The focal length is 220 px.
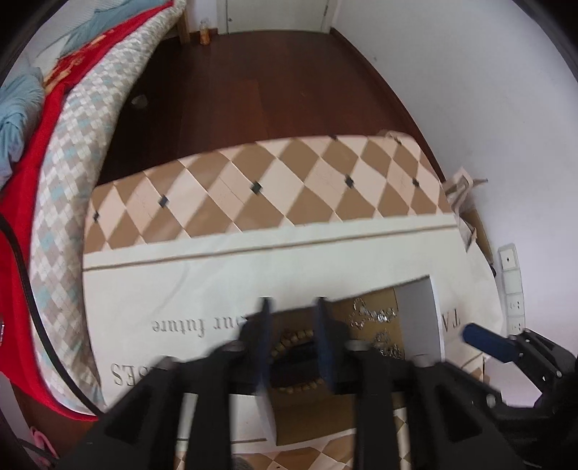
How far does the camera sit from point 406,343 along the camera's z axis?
0.726 feet

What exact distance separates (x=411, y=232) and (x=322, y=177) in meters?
0.14

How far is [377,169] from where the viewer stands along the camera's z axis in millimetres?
290

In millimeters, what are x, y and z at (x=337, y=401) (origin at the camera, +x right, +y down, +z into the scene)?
(51, 171, 195)

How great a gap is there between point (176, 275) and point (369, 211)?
244mm

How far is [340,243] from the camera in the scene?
25.3 cm

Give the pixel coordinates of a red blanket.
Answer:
[40, 152]

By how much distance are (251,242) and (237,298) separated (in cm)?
6.2

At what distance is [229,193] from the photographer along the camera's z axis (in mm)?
253

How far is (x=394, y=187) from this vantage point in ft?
0.94

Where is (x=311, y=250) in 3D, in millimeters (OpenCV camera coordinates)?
(23, 5, 247)

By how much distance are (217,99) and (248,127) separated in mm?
272

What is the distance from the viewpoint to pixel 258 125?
2.739 feet

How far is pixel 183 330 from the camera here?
0.21m

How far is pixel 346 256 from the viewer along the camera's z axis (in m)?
0.25

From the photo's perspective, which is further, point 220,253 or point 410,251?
point 410,251

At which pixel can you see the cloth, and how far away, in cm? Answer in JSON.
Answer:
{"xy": [181, 286], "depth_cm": 21.9}

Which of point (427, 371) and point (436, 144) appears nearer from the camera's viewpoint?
point (427, 371)

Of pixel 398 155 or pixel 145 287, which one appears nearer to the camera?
pixel 145 287
